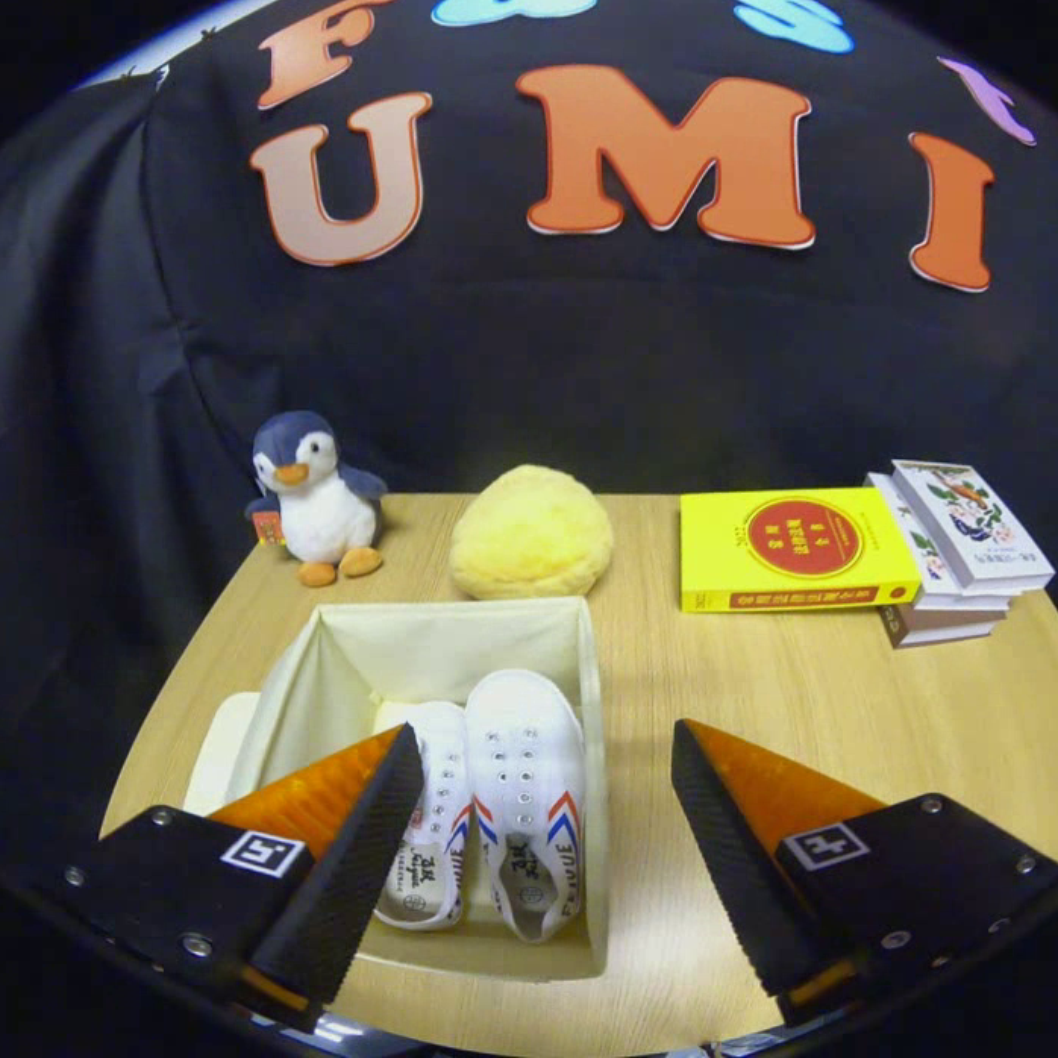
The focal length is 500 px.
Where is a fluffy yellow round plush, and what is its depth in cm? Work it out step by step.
Pixel: (531, 534)
Endpoints: (450, 532), (613, 532)
Size in pixels = 613 - 450 = 163 px
Physical size ~ 16.1 cm
Depth = focal length * physical size / size in pixels = 500 * 16.1 / 163 = 49.4 cm
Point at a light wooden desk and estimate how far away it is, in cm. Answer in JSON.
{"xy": [892, 711], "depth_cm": 36.2}
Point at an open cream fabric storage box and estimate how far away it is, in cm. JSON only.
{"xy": [346, 664], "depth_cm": 34.7}
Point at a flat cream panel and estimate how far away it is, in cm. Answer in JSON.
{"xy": [219, 752], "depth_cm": 35.2}
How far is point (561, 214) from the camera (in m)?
0.500
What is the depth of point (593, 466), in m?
0.740
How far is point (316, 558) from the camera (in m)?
0.542
